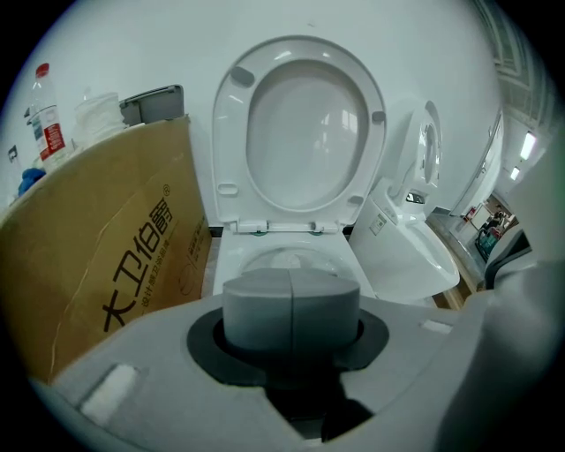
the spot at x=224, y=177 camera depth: 9.0 inches
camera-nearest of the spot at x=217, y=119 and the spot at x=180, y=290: The spot at x=217, y=119
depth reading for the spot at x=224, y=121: 6.8 inches
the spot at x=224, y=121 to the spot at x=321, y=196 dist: 9.9 inches
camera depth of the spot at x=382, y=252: 22.2 inches
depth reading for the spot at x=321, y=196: 12.2 inches
